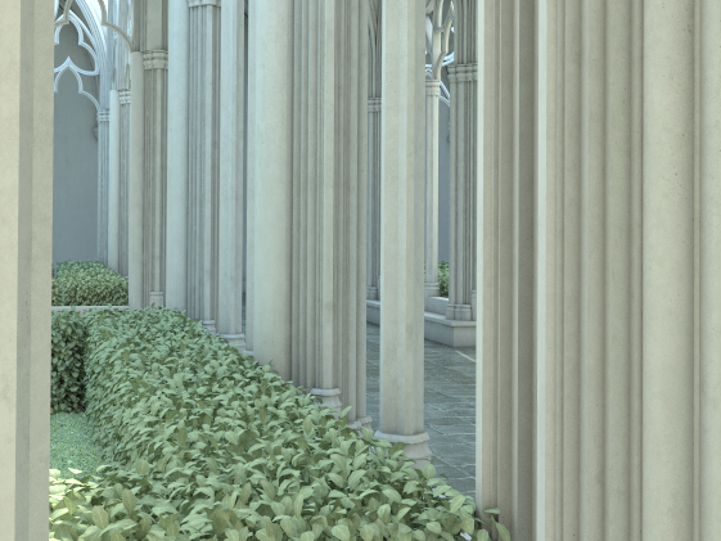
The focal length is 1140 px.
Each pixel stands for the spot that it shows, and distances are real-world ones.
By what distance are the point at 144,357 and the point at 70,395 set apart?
3.57 metres

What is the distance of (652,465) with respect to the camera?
280 centimetres

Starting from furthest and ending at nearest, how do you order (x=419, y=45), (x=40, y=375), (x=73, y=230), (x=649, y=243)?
1. (x=73, y=230)
2. (x=419, y=45)
3. (x=649, y=243)
4. (x=40, y=375)

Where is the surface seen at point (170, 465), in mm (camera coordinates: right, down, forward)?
(-647, 662, 3881)

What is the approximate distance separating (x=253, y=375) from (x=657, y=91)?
3695 mm

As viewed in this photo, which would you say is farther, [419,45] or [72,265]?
[72,265]

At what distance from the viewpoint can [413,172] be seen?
16.4ft

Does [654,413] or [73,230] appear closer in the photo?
[654,413]

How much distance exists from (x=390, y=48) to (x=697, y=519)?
281 cm

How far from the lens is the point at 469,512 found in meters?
3.32

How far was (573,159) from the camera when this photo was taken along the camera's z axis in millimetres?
2868

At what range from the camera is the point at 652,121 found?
109 inches

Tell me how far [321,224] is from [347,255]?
0.99 feet

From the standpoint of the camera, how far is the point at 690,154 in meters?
2.76

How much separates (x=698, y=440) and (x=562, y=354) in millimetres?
372

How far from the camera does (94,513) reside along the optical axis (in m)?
3.03

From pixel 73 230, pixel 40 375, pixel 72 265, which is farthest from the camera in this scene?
pixel 73 230

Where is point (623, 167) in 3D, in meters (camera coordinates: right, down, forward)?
(0.64, -0.25, 2.82)

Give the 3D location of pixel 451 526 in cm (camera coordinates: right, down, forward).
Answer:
(25, 72, 328)

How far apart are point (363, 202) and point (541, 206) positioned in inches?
152

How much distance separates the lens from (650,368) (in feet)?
9.17

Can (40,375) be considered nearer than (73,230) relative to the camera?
Yes

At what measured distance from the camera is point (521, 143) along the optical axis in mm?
3224
